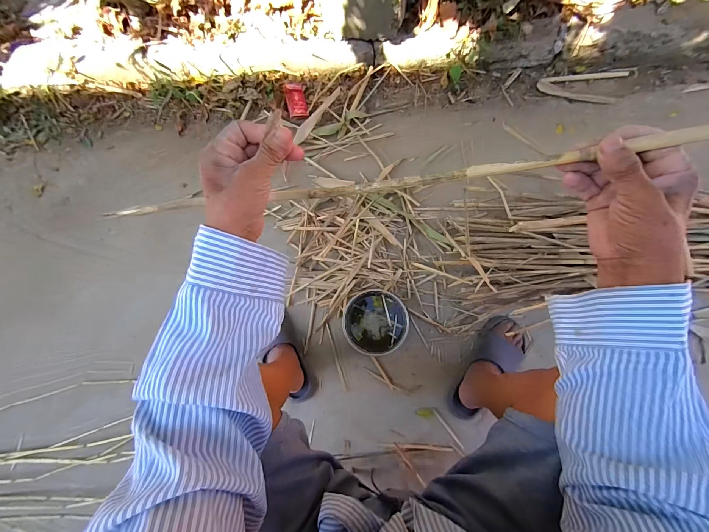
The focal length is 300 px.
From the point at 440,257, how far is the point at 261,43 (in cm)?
81.6

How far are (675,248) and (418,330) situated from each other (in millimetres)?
592

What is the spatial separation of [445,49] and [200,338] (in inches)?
38.24

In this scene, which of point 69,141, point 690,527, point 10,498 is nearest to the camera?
point 690,527

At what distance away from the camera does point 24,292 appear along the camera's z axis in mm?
966

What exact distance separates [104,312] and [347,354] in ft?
2.635

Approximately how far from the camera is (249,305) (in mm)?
312

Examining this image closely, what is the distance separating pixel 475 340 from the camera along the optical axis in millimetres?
794

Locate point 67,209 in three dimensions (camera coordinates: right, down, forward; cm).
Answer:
(-89.3, -17.5, 93.3)

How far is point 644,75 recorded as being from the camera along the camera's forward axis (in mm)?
877

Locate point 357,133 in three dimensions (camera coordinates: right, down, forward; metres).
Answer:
(0.010, -0.395, 0.894)

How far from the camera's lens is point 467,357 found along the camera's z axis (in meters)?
0.768

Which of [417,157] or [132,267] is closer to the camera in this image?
[417,157]

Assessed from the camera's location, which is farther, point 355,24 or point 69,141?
point 69,141

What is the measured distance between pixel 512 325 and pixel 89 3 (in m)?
1.787

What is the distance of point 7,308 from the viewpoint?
0.947 m

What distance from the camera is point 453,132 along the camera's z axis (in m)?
0.900

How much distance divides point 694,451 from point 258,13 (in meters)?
1.238

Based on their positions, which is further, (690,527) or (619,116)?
(619,116)

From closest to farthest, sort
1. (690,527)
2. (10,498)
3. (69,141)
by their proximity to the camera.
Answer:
(690,527) → (10,498) → (69,141)

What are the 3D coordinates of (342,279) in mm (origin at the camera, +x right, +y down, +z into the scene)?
(-32, 37, 820)

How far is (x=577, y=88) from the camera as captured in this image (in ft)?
2.947

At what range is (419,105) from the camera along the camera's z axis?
90.0cm
